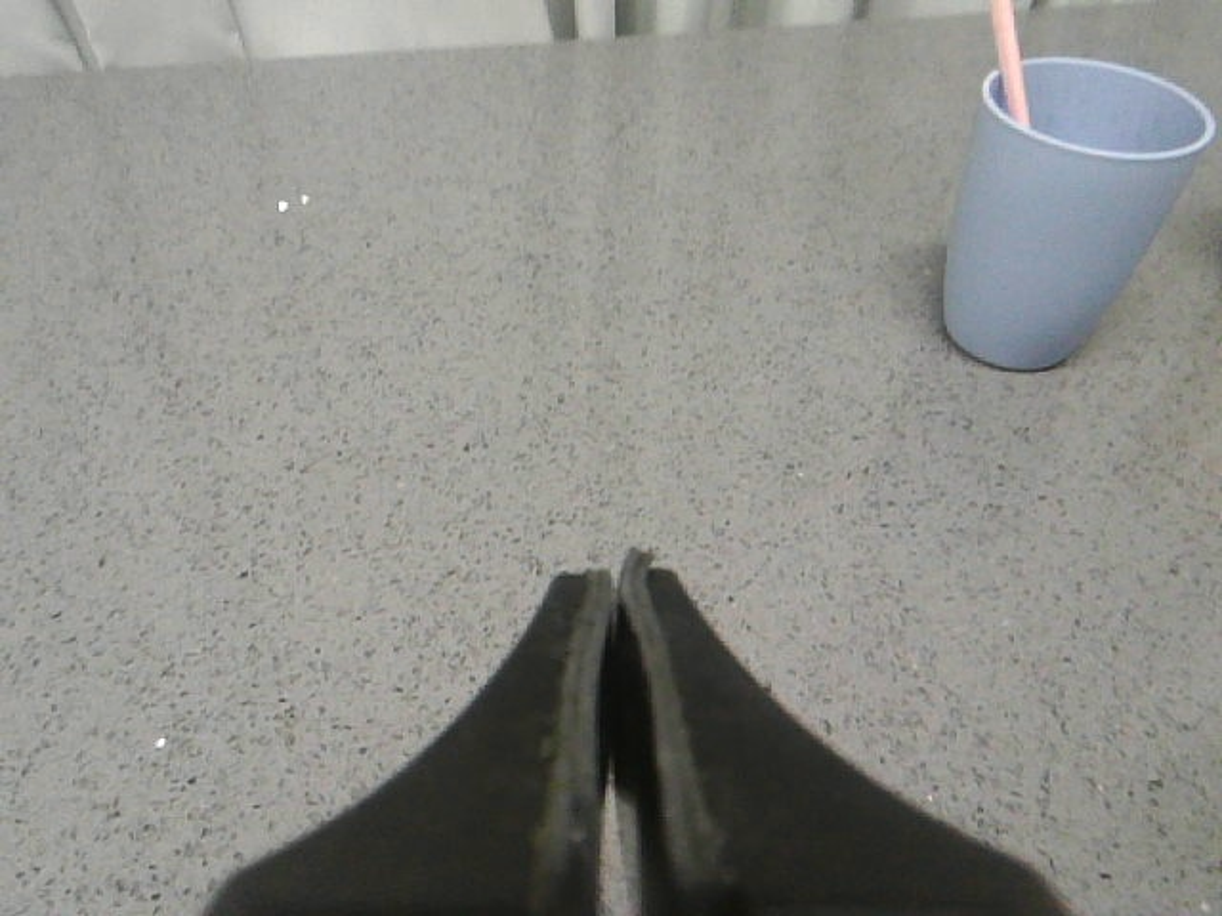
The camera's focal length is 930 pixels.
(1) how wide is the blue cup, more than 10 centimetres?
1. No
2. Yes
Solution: 1
